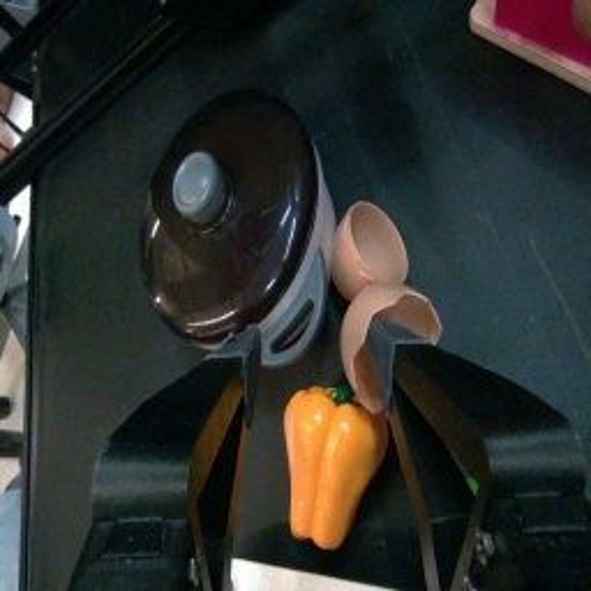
ok so the spot at pixel (250, 109) and the orange pepper @ (326, 462), which one is further away from the camera in this shot
I think the spot at pixel (250, 109).
How far does the camera sit from the pot @ (232, 220) in cm?
18.5 centimetres or so.
Tell me the distance from the viewpoint to the spot at pixel (282, 45). Measure in cm.
Close to 31.2 centimetres.
Find the real distance, not the image one, between the orange pepper @ (326, 462) and the pot @ (232, 220). Measure in cm.
That's roughly 10.1 centimetres.
Range to the spot at pixel (98, 315) in cm?
It's roughly 31.5 centimetres from the lens.
